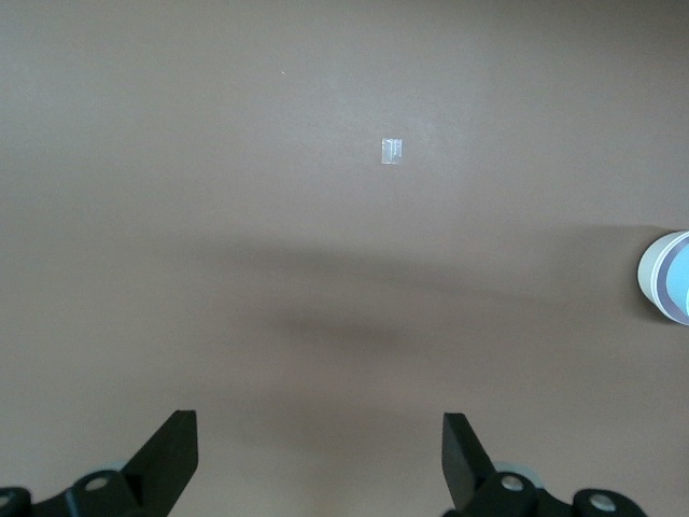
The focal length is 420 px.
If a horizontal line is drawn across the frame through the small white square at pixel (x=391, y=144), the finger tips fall below it.
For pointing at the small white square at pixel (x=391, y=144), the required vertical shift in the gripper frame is up.
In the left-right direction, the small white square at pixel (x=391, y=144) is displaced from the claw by 6.3 cm right.
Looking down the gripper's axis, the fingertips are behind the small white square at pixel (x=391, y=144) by 36.8 cm.
